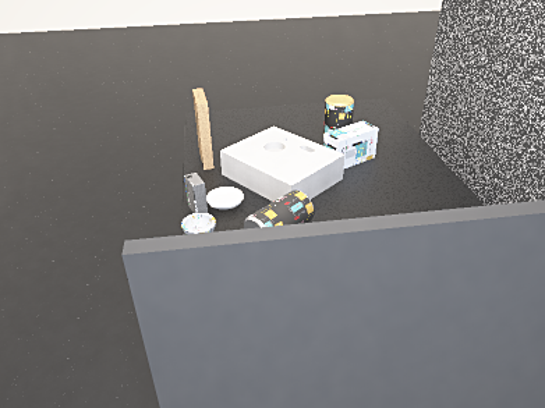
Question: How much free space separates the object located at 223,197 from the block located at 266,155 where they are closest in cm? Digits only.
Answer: 3.0

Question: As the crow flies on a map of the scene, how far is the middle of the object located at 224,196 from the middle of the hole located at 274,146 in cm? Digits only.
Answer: 16.0

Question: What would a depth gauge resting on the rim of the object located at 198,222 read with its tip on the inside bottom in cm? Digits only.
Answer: 2.2

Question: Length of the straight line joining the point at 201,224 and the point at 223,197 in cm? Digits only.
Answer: 10.2

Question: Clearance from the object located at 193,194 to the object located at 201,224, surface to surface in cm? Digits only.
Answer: 2.2

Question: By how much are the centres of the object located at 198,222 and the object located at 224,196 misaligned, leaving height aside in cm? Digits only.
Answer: 10.7

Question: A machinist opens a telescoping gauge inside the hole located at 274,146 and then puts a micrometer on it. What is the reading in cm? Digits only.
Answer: 4.7

